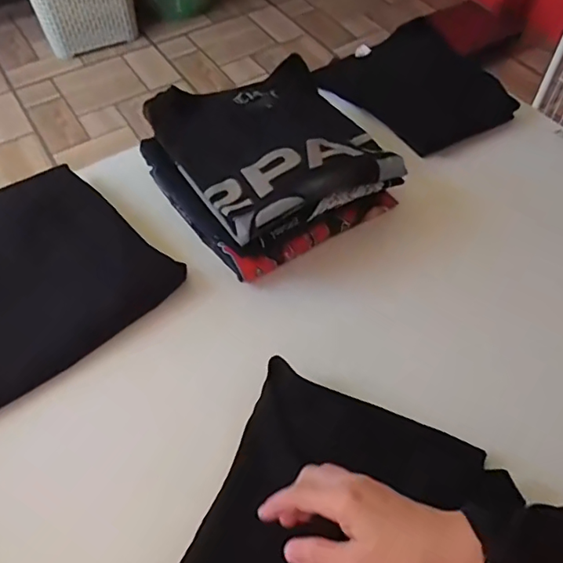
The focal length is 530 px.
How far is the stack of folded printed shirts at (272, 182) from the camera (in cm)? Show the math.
Edge pixels: (144, 105), (406, 173)
Real size ≈ 34.4 cm
Size in the image = √((406 - 144)² + (173 - 105)²) = 271 px
Distance = focal length × real size / size in the image = 530 × 34.4 / 271 = 67.3 cm
